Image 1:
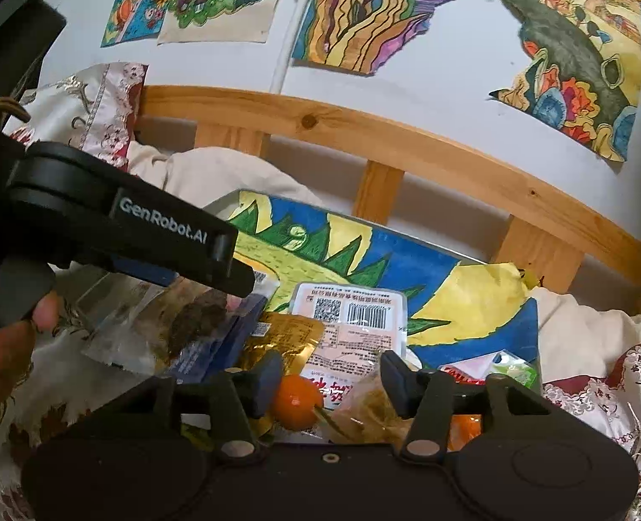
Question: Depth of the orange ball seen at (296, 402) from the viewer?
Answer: 0.166 metres

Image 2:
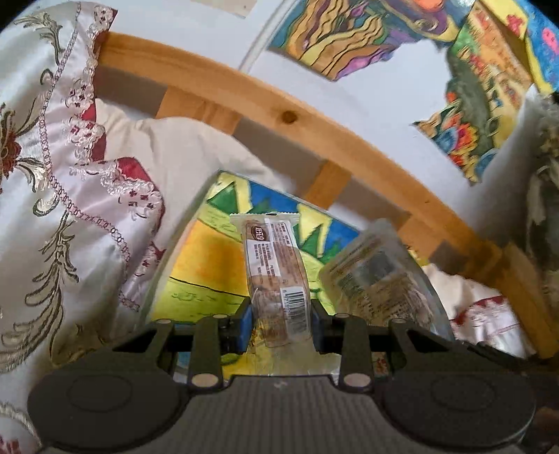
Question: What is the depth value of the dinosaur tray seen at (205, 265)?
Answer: 0.262 metres

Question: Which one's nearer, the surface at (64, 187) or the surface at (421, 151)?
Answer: The surface at (64, 187)

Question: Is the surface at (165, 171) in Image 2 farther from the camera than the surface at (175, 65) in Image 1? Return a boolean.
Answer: False

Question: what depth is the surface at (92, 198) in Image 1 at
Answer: 0.073 metres

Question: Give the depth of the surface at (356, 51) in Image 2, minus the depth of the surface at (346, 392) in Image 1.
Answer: 0.133 metres

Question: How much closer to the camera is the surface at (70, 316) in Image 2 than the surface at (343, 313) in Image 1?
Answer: 0.147 metres

